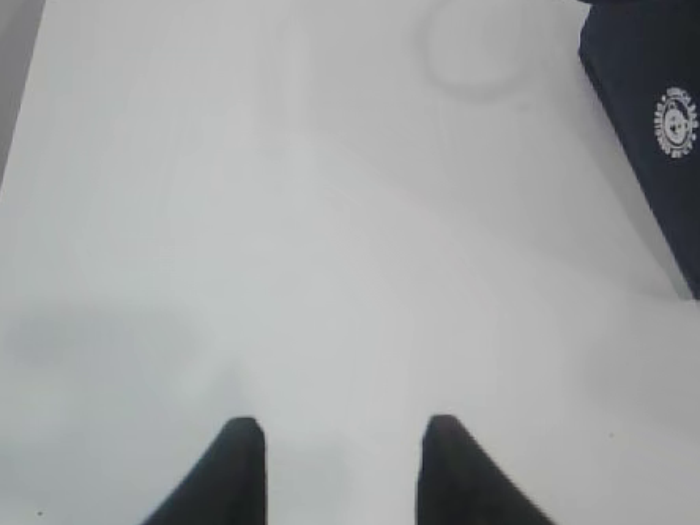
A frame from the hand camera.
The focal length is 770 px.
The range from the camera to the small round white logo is three hundred eighty-eight millimetres.
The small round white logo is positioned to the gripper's right.
